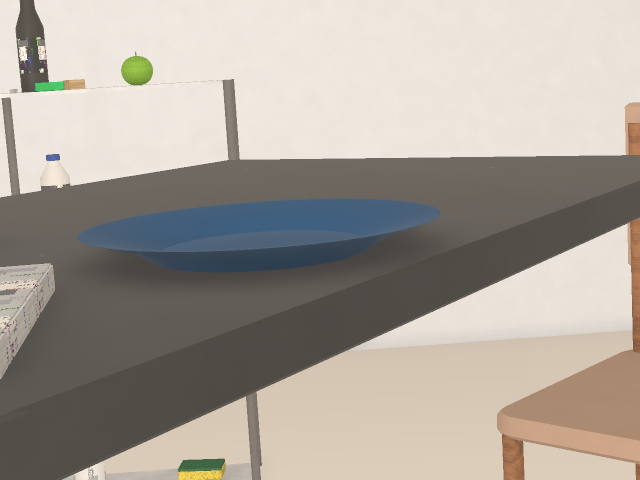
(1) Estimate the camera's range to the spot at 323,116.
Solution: About 3.686m
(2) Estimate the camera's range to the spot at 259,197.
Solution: About 0.971m
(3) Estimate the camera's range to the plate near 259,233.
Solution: About 0.724m
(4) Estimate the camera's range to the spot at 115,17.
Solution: About 3.606m
